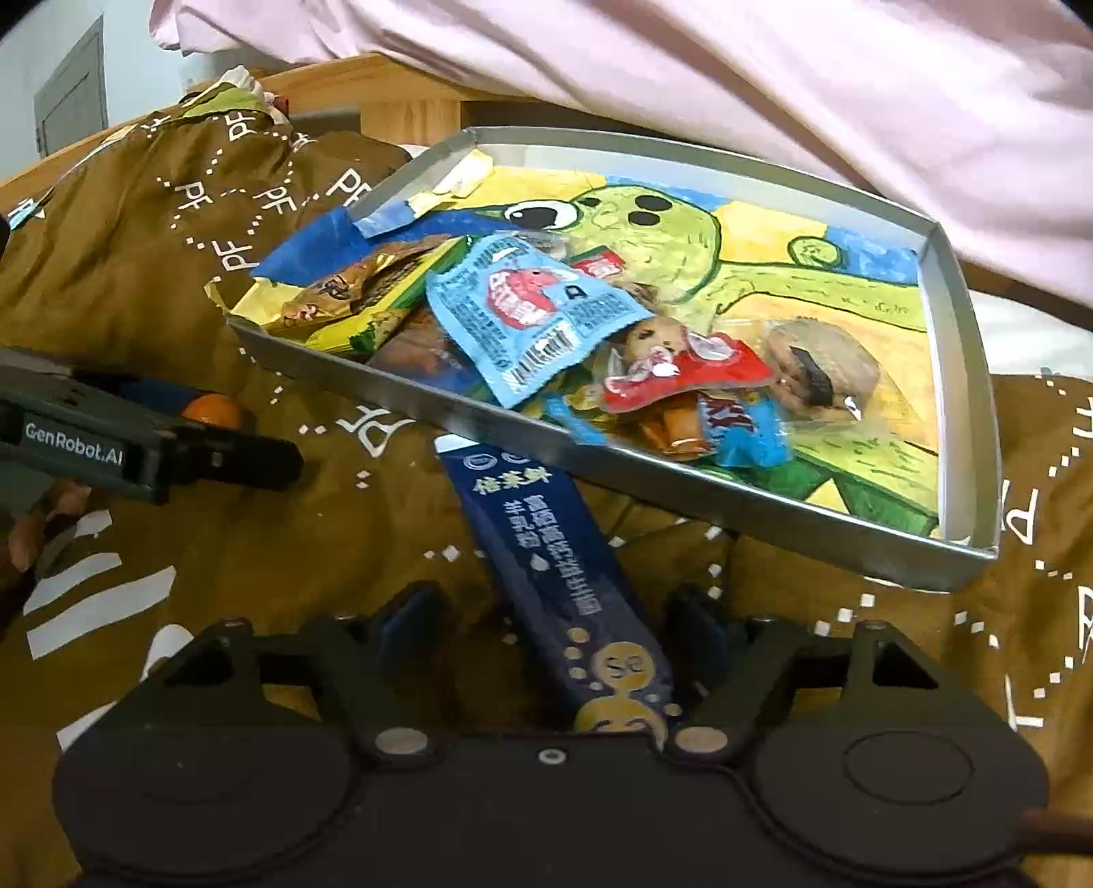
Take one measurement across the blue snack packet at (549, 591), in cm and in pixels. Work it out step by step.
Real size ≈ 3.3 cm
Endpoints: (514, 610), (613, 558)
Size in the image = √((613 - 514)² + (610 - 558)²) = 112 px
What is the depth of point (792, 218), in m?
0.277
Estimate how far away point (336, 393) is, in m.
0.219
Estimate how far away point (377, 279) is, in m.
0.243
